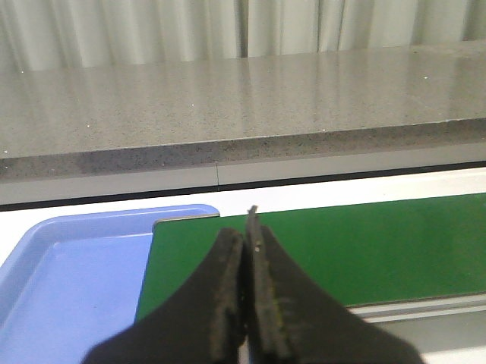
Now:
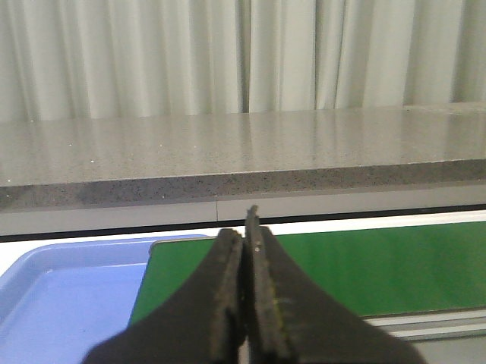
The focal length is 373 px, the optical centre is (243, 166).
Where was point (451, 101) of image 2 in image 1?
[461, 39]
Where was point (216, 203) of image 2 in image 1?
[217, 168]
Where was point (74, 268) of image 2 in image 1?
[81, 239]
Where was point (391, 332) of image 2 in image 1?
[386, 317]
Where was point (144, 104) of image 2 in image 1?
[137, 50]
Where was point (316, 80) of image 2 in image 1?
[319, 19]
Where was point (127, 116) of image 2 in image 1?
[121, 64]
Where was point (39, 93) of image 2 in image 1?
[26, 41]
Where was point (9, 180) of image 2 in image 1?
[6, 151]
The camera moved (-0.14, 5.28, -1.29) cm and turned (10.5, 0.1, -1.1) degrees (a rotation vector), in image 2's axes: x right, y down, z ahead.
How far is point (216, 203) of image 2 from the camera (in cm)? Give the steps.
Match in image 1: (217, 168)
Lens distortion: small
Corrected for the turn = (217, 168) rotated by (-10.5, -0.1, 1.1) degrees = (215, 237)
Shift in y = 237 - 203 = 34 px
Pixels from centre = 237 - 166 = 71 px
Depth = (focal length × move down - pixels from centre × move ahead) / shift = (373 × 5.28 - 71 × (-1.29)) / 34 = (1969.44 - (-91.59)) / 34 = 2061.03 / 34 = 60.6 cm
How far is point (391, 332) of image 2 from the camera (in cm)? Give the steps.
Match in image 1: (386, 317)
Lens distortion: small
Corrected for the turn = (386, 317) rotated by (-10.5, -0.1, 1.1) degrees = (396, 407)
Shift in y = 407 - 332 = 75 px
Pixels from centre = 407 - 166 = 241 px
Depth = (focal length × move down - pixels from centre × move ahead) / shift = (373 × 5.28 - 241 × (-1.29)) / 75 = (1969.44 - (-310.89)) / 75 = 2280.33 / 75 = 30.4 cm
